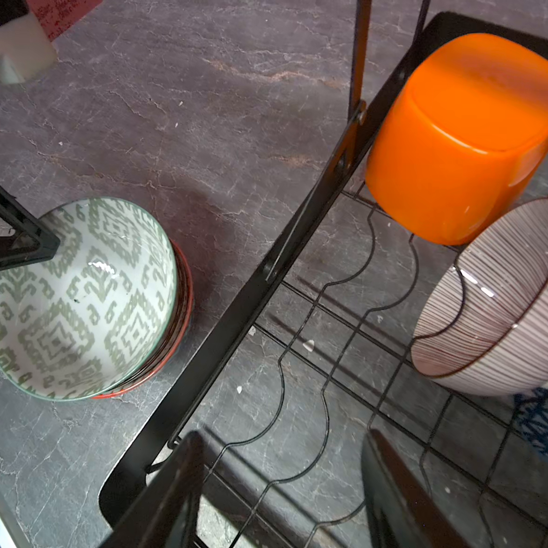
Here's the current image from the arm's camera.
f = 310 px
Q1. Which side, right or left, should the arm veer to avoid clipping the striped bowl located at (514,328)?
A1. left

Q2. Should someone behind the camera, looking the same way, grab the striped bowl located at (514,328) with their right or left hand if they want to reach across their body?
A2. left

